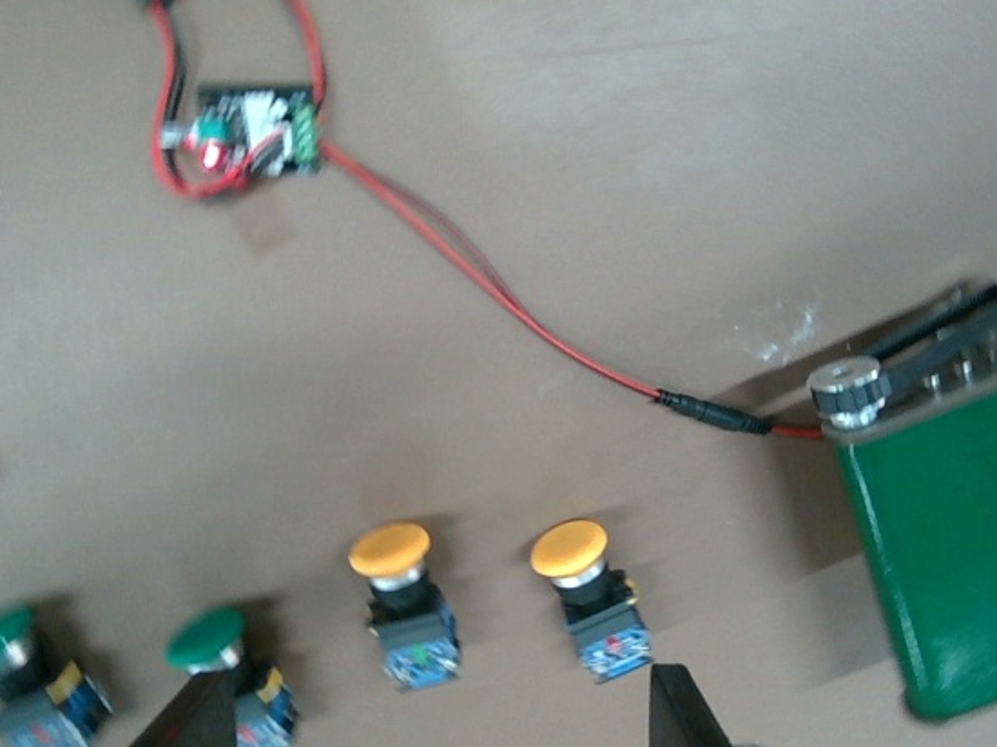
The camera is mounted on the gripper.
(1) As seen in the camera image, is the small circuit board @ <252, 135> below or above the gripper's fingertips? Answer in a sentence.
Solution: In the camera image, the small circuit board @ <252, 135> is above the gripper's fingertips.
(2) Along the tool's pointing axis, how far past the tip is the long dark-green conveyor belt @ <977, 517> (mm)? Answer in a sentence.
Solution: The axial distance from the jaws to the long dark-green conveyor belt @ <977, 517> is 132 mm.
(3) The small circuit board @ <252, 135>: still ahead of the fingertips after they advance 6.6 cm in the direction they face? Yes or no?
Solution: Yes
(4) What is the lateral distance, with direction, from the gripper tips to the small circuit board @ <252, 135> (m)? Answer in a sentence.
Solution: Measured sideways from the fingers, the position of the small circuit board @ <252, 135> is 0.090 m left.
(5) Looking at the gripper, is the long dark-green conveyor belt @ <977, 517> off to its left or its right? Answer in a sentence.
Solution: Relative to the end effector, the long dark-green conveyor belt @ <977, 517> falls on the right.
